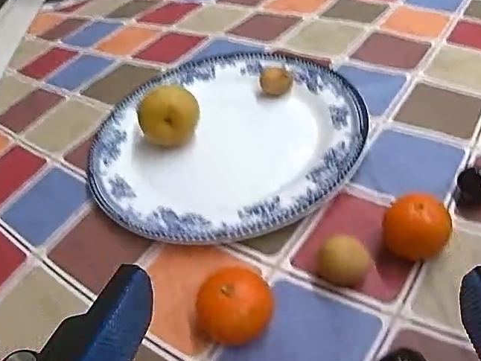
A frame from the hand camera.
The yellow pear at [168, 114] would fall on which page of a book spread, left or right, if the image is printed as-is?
left
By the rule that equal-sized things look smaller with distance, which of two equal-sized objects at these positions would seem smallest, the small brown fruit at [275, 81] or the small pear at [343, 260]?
the small brown fruit
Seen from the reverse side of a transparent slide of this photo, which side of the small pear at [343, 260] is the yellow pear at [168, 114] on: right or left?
right
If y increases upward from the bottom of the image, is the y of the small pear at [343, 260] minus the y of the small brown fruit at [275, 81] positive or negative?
negative
